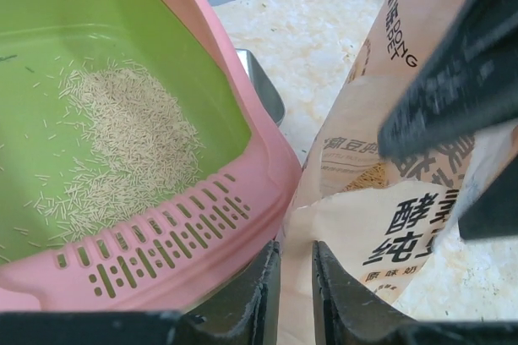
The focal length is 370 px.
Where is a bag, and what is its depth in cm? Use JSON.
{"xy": [378, 224], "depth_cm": 15.0}
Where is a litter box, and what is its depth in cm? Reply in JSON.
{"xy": [151, 264], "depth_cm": 24.2}
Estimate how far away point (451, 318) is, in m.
0.41
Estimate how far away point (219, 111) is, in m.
0.39
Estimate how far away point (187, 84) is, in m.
0.41
